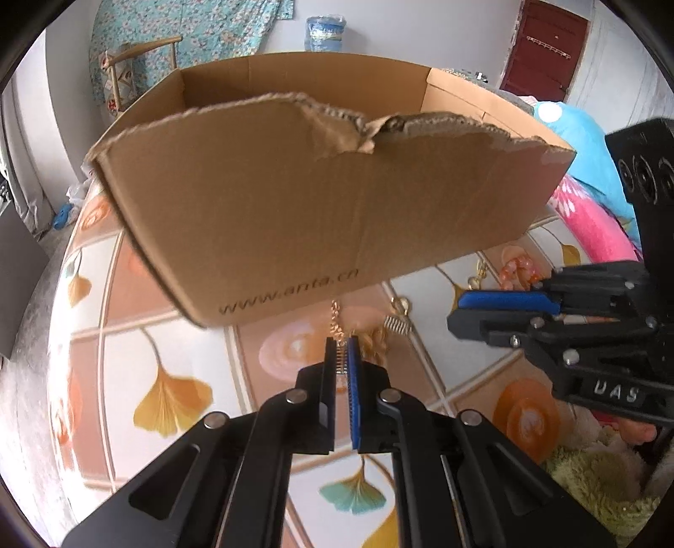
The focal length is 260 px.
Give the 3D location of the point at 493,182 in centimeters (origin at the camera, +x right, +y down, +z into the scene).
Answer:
(8.7, -5.7, 11.8)

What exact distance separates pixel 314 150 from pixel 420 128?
3.8cm

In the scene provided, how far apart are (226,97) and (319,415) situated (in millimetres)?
277

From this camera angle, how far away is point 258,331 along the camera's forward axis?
13.9 centimetres

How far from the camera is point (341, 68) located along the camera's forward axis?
0.689ft

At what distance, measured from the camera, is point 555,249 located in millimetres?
218

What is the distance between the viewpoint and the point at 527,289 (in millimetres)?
177

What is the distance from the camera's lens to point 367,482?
0.319ft

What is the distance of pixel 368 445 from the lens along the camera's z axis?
67 millimetres

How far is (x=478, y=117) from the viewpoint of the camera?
0.212 m

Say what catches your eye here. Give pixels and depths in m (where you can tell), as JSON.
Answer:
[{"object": "cardboard box", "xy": [328, 202], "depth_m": 0.091}, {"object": "gold chain", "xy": [335, 321]}]

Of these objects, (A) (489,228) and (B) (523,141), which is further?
(A) (489,228)

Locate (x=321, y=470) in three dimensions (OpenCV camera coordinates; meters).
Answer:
(-0.008, 0.089, 0.099)

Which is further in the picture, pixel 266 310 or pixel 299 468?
pixel 266 310

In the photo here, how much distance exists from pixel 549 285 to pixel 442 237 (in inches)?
2.92

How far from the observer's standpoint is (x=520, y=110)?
0.160 m

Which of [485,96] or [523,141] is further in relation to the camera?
[485,96]

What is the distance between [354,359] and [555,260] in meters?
0.260
